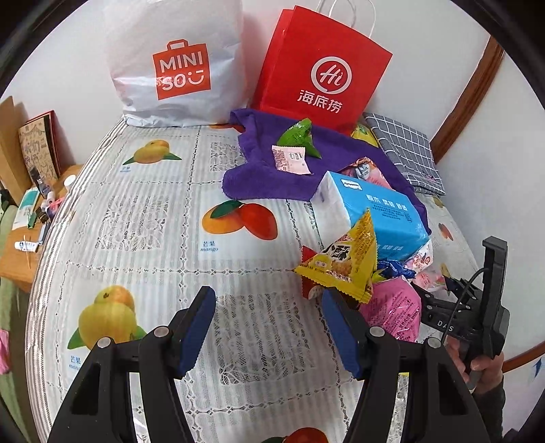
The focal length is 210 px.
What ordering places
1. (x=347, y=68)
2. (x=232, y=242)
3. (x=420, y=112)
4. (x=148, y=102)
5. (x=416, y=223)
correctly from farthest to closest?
(x=420, y=112)
(x=347, y=68)
(x=148, y=102)
(x=416, y=223)
(x=232, y=242)

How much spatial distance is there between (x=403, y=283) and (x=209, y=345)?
0.175m

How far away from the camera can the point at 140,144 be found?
26.2 cm

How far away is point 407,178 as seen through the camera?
40.3 centimetres

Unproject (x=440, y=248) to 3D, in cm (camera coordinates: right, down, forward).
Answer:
(36.0, 2.5, 32.9)

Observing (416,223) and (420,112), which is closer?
(416,223)

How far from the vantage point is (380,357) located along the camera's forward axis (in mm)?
58

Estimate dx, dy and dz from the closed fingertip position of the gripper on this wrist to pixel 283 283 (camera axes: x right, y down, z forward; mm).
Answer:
(14, 10, 65)

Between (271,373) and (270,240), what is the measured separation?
13.3cm

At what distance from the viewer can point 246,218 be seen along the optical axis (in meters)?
0.229

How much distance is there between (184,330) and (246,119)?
365 mm

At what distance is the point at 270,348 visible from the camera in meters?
0.153

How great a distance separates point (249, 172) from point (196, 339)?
0.187 meters

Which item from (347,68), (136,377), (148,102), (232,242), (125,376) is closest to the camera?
(125,376)

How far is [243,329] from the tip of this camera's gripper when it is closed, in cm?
5.4

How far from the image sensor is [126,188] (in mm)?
207

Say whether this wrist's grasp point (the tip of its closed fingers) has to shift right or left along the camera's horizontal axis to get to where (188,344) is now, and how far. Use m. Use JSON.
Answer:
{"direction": "left", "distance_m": 0.034}

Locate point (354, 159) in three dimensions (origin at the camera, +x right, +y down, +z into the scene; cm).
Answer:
(18.6, -17.0, 41.1)

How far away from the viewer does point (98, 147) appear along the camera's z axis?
23.8 cm

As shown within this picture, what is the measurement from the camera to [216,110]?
315mm

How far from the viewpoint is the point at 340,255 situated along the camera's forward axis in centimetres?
16.1

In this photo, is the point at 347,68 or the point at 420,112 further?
the point at 420,112

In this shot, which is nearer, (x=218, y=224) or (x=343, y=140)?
(x=218, y=224)

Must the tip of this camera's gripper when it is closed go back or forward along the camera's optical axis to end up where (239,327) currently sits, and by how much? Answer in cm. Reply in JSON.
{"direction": "forward", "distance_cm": 2.8}

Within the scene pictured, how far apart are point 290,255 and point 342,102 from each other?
1.165 ft

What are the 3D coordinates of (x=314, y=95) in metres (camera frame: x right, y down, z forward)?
(0.091, -0.280, 0.341)

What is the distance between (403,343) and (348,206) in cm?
16.0
